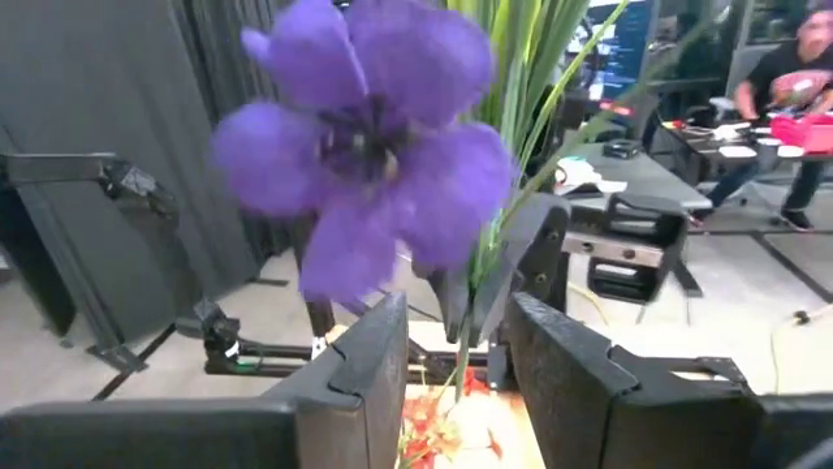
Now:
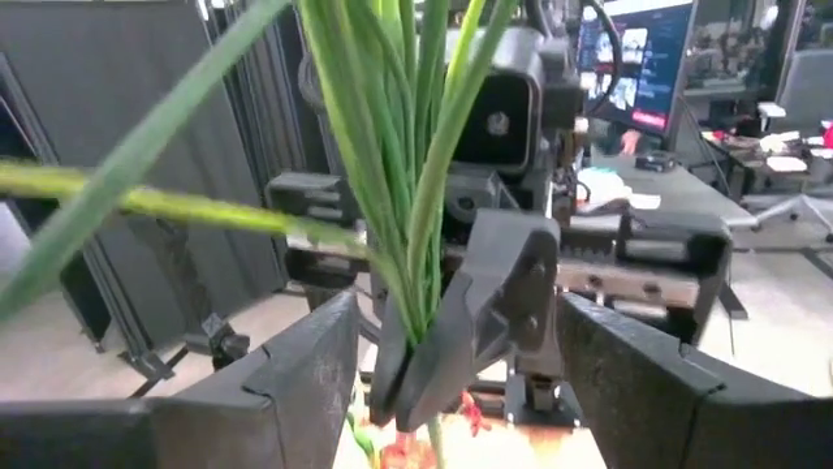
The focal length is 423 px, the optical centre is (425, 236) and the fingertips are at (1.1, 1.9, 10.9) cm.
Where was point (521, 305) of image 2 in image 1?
[535, 265]
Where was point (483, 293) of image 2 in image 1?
[516, 254]
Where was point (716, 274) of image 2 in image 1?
[675, 244]
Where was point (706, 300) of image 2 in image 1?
[666, 265]
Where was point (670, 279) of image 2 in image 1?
[642, 247]
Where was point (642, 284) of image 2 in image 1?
[621, 250]
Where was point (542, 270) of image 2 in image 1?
[556, 236]
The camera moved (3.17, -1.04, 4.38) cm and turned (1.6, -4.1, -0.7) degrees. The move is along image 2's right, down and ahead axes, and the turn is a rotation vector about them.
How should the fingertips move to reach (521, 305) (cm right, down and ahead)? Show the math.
In image 1: (535, 265)
Lens distortion: small
With the camera's turn undone = (535, 265) rotated by (-1.6, 4.1, 0.7) degrees = (568, 279)
Shift in x = 568 - 521 = 47 px
Pixels from centre = 568 - 425 = 143 px
Depth = (focal length * move right - pixels from centre * move ahead) / shift = (423 * 3.17 - 143 * 4.38) / 47 = (1340.91 - 626.34) / 47 = 714.57 / 47 = 15.2 cm
Right of the camera = (x - centre x) * depth / focal length = (521 - 425) * 15.2 / 423 = 3.4 cm
Down from the camera = (y - centre y) * depth / focal length = (305 - 236) * 15.2 / 423 = 2.5 cm
Offset = (right, down, depth) - fingertips = (3.4, 2.5, 15.2) - (1.1, 1.9, 10.9) = (2.3, 0.6, 4.3) cm
Between the fingers? no
